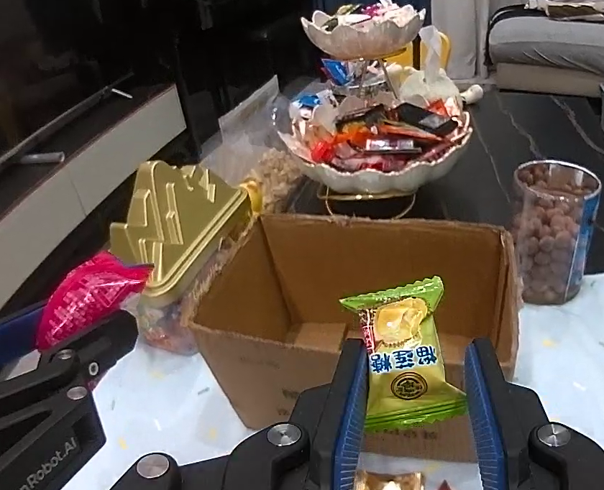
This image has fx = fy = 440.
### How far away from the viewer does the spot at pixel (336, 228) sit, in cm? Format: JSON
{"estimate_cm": 40.3}

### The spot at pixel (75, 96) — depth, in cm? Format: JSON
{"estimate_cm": 160.9}

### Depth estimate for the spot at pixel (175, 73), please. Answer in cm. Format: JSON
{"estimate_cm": 178.7}

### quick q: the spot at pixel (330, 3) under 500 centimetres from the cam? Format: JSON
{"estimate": true}

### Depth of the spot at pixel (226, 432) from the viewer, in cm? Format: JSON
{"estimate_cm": 41.4}

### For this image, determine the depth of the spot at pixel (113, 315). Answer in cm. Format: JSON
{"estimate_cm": 17.4}

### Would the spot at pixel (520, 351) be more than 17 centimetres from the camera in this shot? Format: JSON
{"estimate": true}

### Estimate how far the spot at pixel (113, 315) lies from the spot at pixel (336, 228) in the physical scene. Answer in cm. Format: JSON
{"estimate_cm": 25.8}

